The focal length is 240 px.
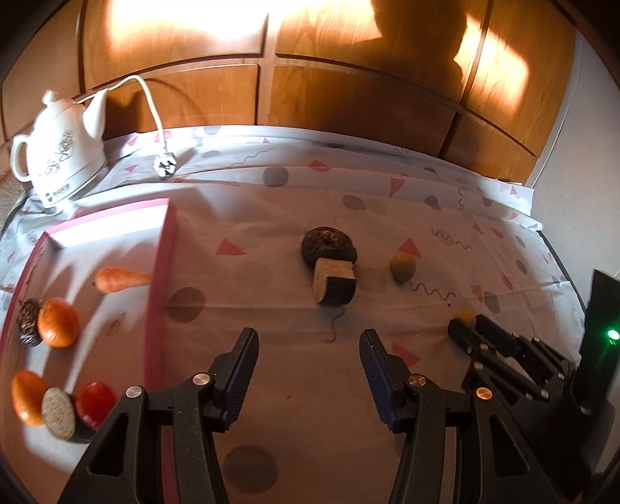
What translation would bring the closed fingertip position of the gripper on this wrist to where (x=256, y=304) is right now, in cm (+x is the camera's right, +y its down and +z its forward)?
(-3.8, -1.0, 4.1)

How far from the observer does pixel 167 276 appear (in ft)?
0.550

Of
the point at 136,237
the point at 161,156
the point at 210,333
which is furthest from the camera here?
the point at 161,156

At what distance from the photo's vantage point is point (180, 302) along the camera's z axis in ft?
0.519

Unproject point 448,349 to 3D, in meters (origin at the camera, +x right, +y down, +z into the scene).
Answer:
(0.121, 0.068, 0.171)

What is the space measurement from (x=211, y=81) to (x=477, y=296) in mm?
500

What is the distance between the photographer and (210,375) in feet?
0.248

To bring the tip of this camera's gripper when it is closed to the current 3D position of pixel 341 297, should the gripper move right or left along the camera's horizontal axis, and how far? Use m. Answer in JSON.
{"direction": "right", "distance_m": 0.025}

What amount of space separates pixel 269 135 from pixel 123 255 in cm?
30.1

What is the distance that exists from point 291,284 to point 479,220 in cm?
35.5

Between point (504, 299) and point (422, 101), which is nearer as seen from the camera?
point (504, 299)

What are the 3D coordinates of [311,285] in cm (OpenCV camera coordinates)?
(0.3, 1.2, 19.2)

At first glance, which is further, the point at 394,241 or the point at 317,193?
the point at 317,193

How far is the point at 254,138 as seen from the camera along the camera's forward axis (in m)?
0.351

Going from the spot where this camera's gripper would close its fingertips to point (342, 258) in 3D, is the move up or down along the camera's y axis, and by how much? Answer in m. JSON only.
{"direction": "up", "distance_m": 0.045}

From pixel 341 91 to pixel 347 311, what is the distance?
1.224 feet

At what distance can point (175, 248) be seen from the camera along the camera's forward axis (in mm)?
190

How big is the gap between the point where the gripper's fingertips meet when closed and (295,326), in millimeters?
37

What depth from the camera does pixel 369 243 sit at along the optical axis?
240 millimetres

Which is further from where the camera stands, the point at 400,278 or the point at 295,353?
the point at 400,278

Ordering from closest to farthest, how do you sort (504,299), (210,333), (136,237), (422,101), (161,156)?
(210,333)
(136,237)
(504,299)
(161,156)
(422,101)

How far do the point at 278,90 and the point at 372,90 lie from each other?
167 mm

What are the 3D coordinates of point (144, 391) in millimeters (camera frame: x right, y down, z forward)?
(-60, 44, 63)

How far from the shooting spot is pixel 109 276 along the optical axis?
0.450 feet

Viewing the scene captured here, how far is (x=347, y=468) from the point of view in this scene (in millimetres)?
104

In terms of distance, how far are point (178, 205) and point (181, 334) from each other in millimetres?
150

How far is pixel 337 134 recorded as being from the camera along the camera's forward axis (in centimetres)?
37.2
